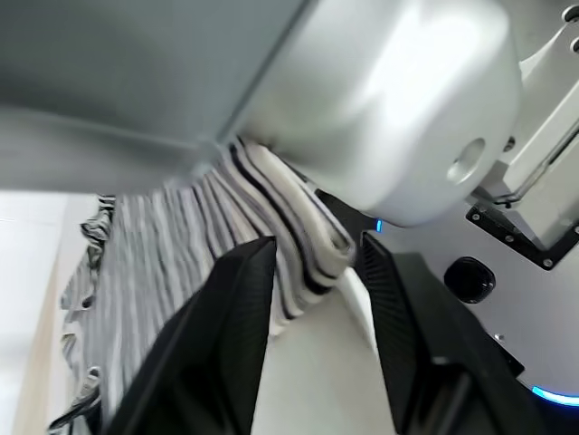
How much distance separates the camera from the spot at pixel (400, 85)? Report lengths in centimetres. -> 9.8 centimetres.
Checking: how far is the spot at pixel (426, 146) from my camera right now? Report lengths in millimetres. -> Roughly 109 millimetres.
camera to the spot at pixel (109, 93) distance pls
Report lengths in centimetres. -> Maybe 6.8 centimetres.
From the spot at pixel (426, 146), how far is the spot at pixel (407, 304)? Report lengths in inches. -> The distance is about 2.9 inches.
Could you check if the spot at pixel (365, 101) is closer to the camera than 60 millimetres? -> No
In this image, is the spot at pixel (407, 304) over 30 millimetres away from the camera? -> Yes
